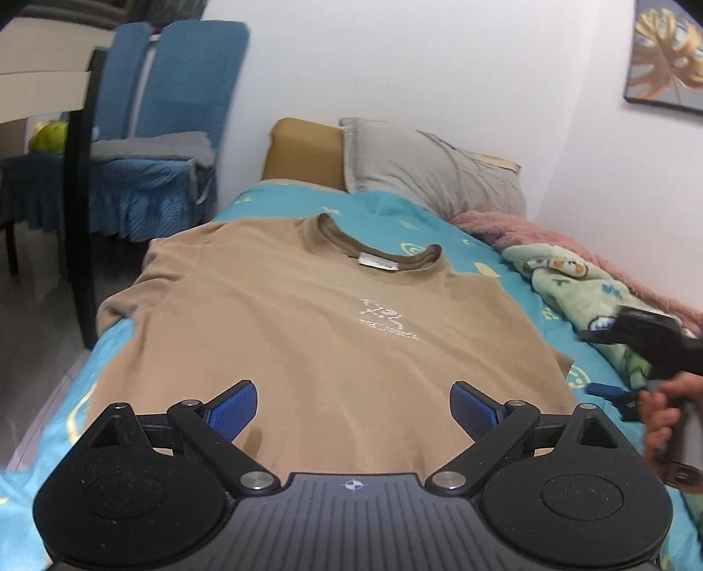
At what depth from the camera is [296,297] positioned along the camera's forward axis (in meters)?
0.325

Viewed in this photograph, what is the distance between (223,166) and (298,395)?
1.105 m

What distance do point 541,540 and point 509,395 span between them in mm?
279

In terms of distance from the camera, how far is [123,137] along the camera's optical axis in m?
0.871

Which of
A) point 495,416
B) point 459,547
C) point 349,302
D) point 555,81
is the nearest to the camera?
point 459,547

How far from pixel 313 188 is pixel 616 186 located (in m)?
1.018

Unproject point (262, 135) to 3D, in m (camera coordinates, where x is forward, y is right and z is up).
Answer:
(1.009, -0.324, 0.605)

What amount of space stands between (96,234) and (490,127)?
4.538 feet

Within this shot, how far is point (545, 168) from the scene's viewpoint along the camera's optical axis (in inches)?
44.59

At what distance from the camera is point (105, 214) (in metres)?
0.683

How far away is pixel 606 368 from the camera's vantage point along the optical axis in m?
0.465

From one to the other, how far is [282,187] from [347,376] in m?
0.619

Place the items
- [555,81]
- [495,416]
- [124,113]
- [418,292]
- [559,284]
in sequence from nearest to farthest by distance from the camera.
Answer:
[495,416] < [418,292] < [559,284] < [124,113] < [555,81]

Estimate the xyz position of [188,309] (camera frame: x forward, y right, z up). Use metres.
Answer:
(0.263, -0.147, -0.002)

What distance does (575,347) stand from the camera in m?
0.502

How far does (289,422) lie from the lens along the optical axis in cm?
19.8

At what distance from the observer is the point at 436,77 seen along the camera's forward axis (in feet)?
3.080

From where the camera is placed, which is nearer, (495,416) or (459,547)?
(459,547)

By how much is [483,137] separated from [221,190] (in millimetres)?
1006

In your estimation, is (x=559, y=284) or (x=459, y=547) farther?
(x=559, y=284)

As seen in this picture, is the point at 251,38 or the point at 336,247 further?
the point at 251,38

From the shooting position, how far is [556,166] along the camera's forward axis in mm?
1124

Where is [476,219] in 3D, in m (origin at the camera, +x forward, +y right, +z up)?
(0.914, 0.362, 0.263)
